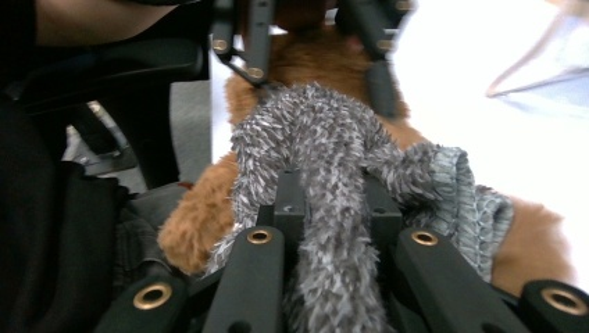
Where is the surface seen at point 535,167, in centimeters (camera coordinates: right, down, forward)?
(21.2, 0.1, 26.3)

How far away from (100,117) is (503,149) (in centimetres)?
139.5

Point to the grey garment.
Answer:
(313, 139)

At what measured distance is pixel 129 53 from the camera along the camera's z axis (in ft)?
1.311

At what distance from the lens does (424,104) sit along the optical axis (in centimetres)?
33.2

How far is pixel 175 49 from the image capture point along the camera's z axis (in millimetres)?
411

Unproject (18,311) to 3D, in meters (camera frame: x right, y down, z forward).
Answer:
(-0.179, 0.094, 0.195)

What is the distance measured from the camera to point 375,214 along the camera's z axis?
0.244 feet

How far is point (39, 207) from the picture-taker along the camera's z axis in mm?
240

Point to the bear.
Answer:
(193, 235)

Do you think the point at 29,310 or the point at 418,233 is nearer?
the point at 418,233

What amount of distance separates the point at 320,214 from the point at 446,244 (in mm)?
30

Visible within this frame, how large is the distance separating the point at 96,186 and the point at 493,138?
1.282ft

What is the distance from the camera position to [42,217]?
235 millimetres

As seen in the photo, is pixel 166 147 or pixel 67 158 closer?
pixel 166 147

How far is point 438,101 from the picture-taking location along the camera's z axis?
0.333m

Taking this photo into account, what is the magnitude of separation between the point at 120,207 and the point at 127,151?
1137 millimetres

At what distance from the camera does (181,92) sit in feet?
5.358

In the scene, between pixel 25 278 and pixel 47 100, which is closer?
pixel 25 278
